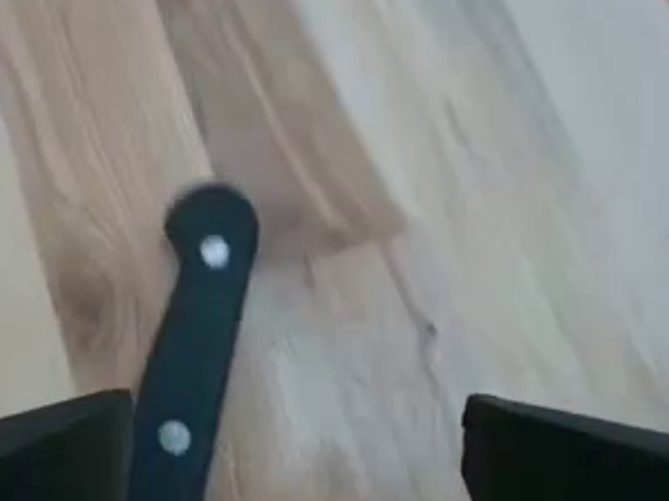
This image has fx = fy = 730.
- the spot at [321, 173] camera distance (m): 0.18
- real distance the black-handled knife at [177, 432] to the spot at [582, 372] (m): 0.09
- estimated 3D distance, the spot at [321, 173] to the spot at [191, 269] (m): 0.04
